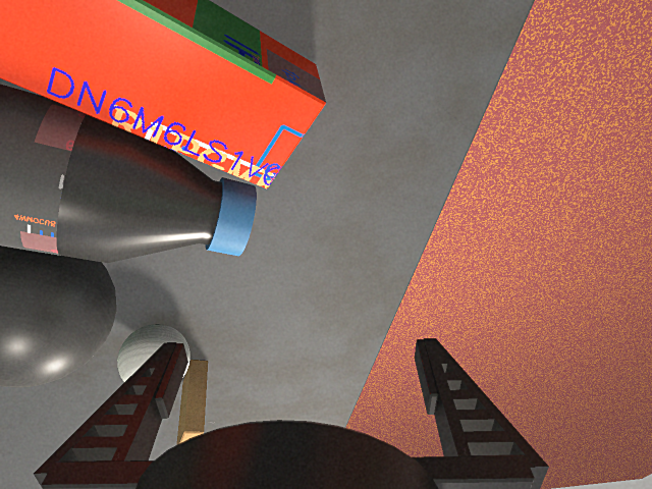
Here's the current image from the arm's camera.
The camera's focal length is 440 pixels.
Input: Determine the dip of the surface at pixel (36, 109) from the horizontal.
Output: approximately 89 degrees
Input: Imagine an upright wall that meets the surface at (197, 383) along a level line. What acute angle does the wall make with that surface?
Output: approximately 0 degrees
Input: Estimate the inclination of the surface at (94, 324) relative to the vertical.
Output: approximately 27 degrees
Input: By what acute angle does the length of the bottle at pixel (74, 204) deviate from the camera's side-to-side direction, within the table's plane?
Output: approximately 24 degrees
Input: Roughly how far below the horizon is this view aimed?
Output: approximately 44 degrees
